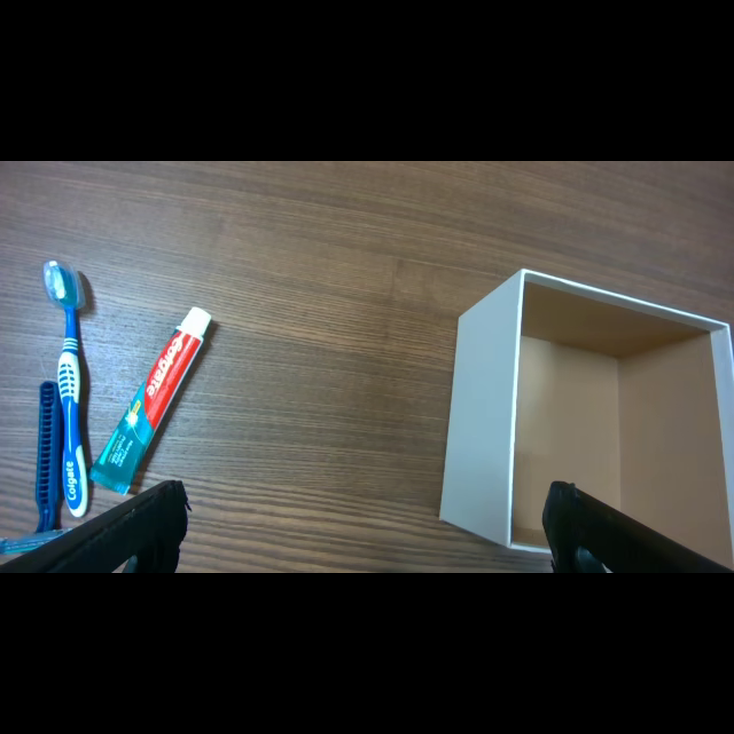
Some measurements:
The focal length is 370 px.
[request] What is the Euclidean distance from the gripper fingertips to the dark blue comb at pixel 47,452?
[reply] 0.276 meters
